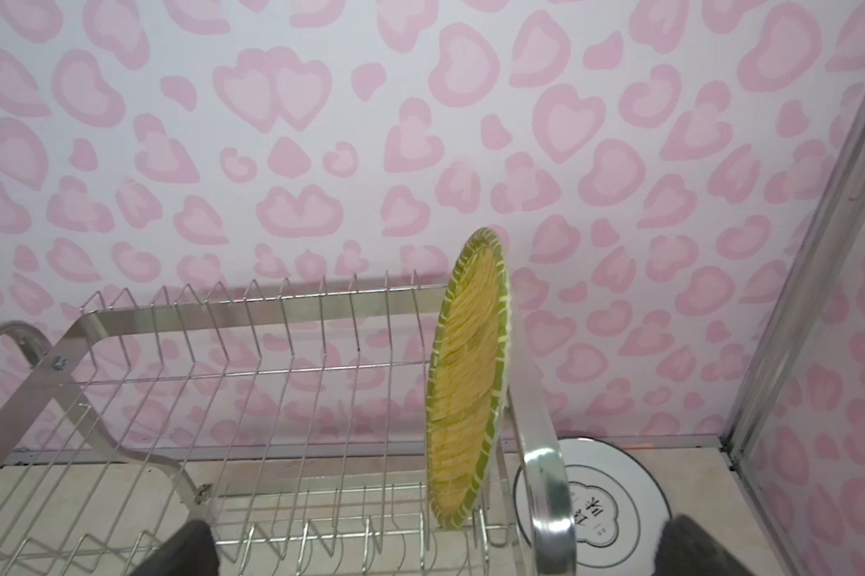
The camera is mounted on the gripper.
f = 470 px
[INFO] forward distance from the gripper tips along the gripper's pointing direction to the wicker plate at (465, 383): 6.9 inches
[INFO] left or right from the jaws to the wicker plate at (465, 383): right
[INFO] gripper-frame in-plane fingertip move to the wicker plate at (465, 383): right by 1.0 inches; down by 4.0 inches
